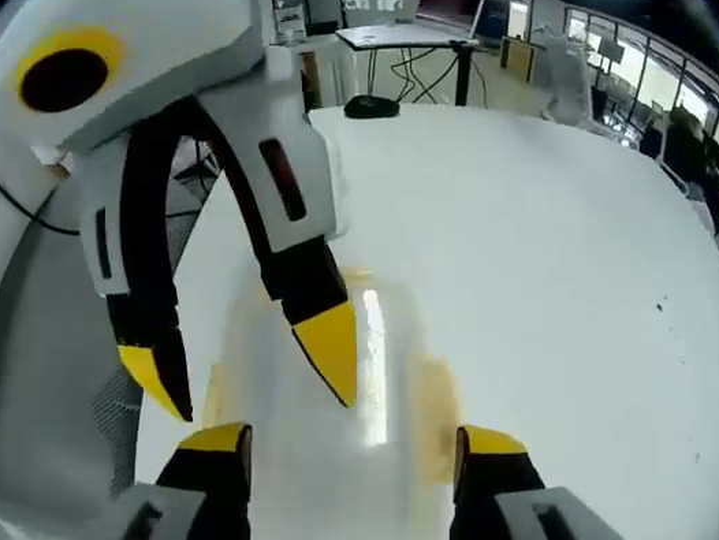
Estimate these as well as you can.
Query: Is the surface at column 517, row 347 more in the foreground than the surface at column 172, row 331?
Options: No | Yes
Result: No
Query: Along the viewing direction, how far away is the surface at column 539, row 395?
Options: 183 mm | 100 mm | 30 mm | 55 mm
Result: 183 mm
Query: Between the surface at column 573, row 317 and the surface at column 179, row 78, what's the distance?
Options: 322 mm | 77 mm | 658 mm | 157 mm
Result: 322 mm
Query: Distance between the surface at column 172, row 331 and the surface at column 517, row 347 please
Options: 242 mm | 342 mm
Result: 242 mm
Query: I need to know which is nearer the camera, the surface at column 205, row 253 or the surface at column 573, row 317.
Options: the surface at column 573, row 317 | the surface at column 205, row 253
Result: the surface at column 573, row 317
Query: How far apart are the surface at column 539, row 395 and the surface at column 588, row 220 in real space, point to point?
Options: 525 mm | 69 mm | 136 mm | 267 mm
Result: 267 mm
